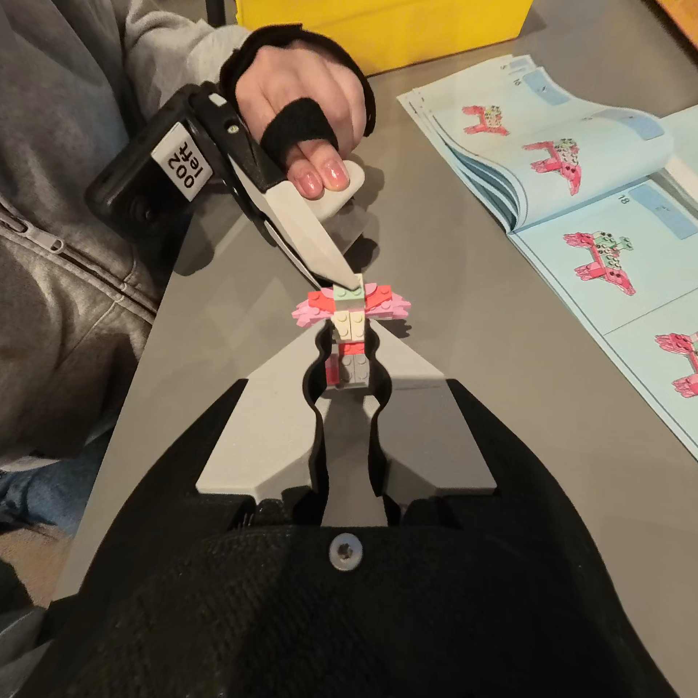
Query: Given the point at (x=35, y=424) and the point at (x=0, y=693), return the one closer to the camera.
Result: the point at (x=0, y=693)
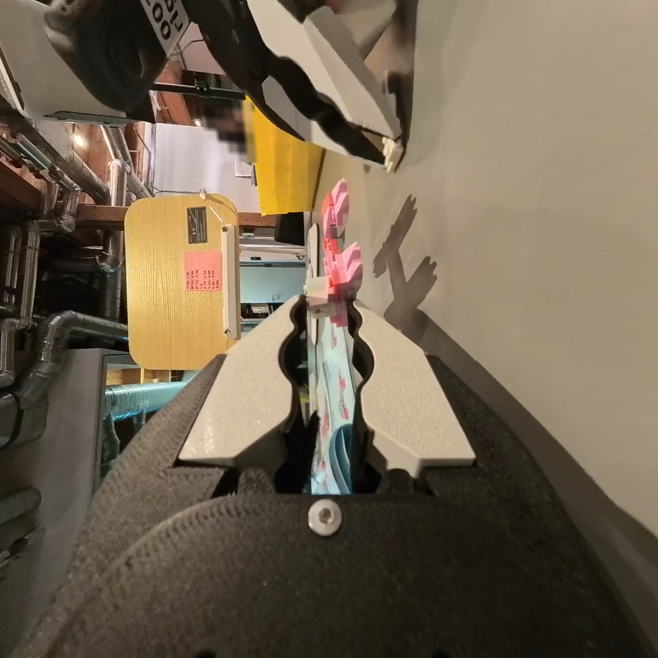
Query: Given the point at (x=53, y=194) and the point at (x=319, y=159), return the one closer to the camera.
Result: the point at (x=319, y=159)
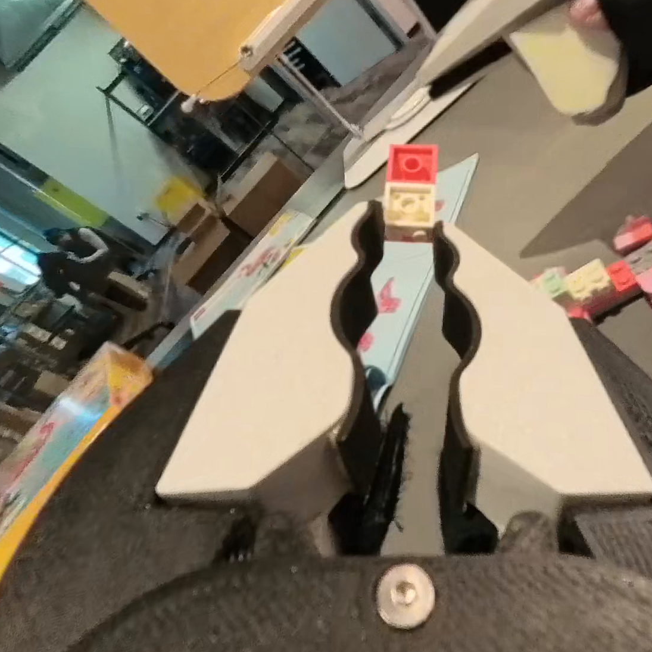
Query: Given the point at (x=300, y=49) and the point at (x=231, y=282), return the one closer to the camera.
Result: the point at (x=231, y=282)
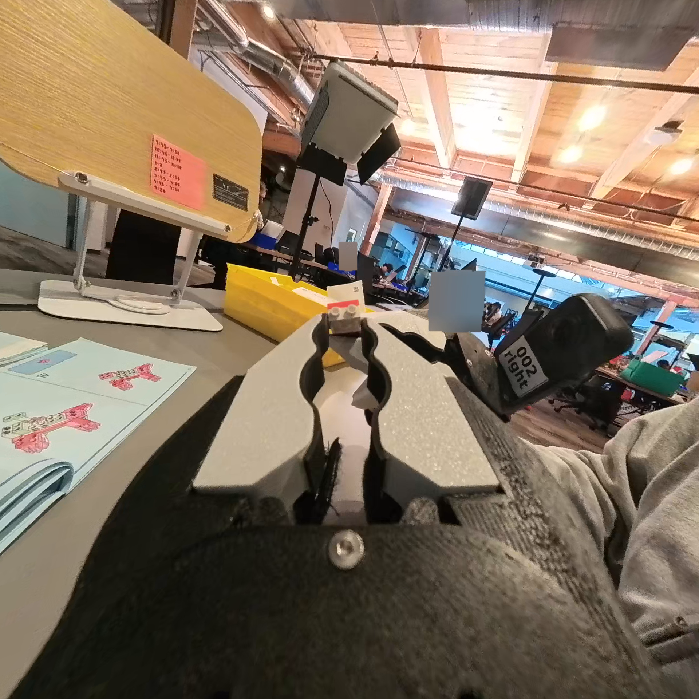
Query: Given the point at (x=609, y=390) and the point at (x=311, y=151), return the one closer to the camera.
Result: the point at (x=311, y=151)
